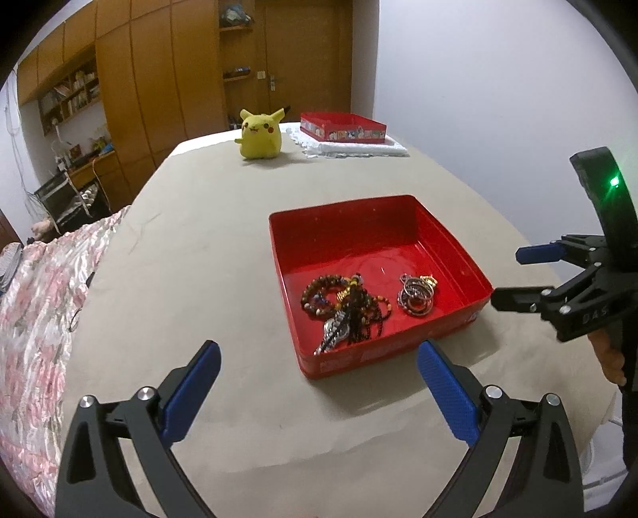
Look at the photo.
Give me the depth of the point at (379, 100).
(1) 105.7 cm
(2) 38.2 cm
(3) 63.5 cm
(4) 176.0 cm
4
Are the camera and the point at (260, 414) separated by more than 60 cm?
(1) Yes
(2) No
2
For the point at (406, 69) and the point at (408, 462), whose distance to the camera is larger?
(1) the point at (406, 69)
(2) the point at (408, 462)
1
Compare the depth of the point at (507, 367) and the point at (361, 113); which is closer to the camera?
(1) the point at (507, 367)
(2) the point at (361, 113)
1
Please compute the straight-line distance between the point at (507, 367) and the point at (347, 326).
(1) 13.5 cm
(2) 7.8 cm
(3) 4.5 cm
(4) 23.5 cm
4
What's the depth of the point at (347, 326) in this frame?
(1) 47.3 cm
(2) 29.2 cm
2
